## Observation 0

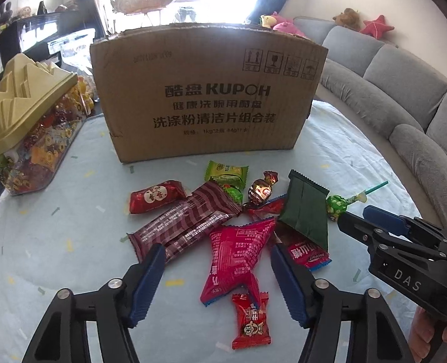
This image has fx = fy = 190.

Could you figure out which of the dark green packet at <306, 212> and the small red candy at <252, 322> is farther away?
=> the dark green packet
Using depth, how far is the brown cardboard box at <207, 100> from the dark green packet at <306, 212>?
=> 14.0 centimetres
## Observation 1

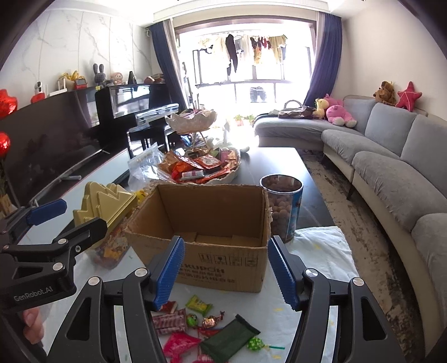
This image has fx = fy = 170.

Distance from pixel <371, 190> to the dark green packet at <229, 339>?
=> 106.5 centimetres
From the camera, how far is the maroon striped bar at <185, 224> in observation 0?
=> 15.0 centimetres
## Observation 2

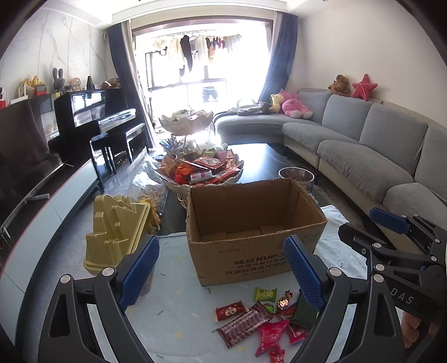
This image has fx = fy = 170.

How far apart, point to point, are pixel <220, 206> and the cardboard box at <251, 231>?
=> 11.8 centimetres
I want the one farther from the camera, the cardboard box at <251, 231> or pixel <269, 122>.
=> pixel <269, 122>
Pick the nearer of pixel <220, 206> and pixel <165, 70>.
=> pixel <220, 206>
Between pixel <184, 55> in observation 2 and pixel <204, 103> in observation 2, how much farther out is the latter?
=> 142.4 centimetres
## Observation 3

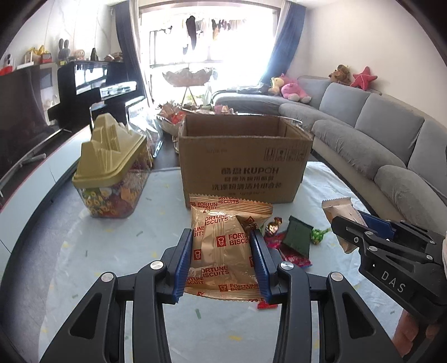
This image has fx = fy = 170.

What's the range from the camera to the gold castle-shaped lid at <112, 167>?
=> 26.0 centimetres
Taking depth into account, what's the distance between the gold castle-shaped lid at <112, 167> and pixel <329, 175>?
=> 55.3 centimetres
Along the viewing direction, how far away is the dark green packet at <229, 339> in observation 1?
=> 19.6 centimetres
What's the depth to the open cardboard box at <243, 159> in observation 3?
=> 27.5 centimetres
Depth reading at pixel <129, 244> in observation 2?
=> 27.9 centimetres
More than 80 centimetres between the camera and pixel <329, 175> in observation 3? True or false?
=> false
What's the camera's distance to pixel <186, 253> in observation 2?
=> 39.2 centimetres
